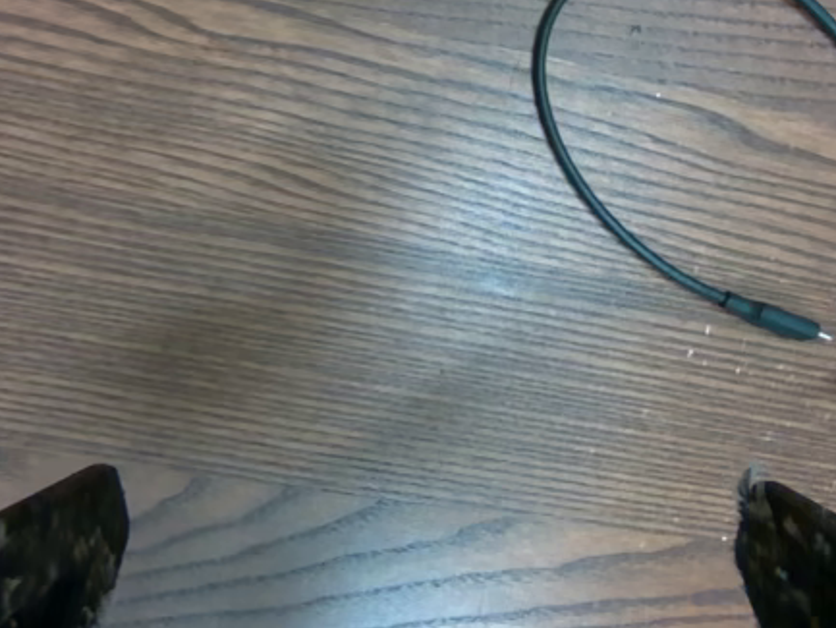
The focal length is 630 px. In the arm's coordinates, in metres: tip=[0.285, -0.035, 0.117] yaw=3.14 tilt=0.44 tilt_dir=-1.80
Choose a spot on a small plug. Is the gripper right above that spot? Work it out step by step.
Small plug: pixel (759, 314)
Spot straight below the gripper: (401, 371)
Offset right in the image ~ 0.130 m
Offset up in the image ~ 0.021 m
Image right, in the arm's axes = (cos(yaw), sin(yaw)) = (cos(3.14), sin(3.14)) = (-1.000, 0.002)
Image up, in the arm's axes = (-sin(yaw), cos(yaw)) = (-0.002, -1.000)
Move = offset right * image right + offset up * image up = 0.130 * (-1.000, 0.002) + 0.021 * (-0.002, -1.000) = (-0.130, -0.021) m
Target = tip + move = (0.285, -0.035) + (-0.130, -0.021) = (0.155, -0.056) m
Length of the move = sqrt((-0.130)**2 + (-0.021)**2) = 0.132 m
Lined up (within 0.02 m)? 0.132 >= 0.02, so no
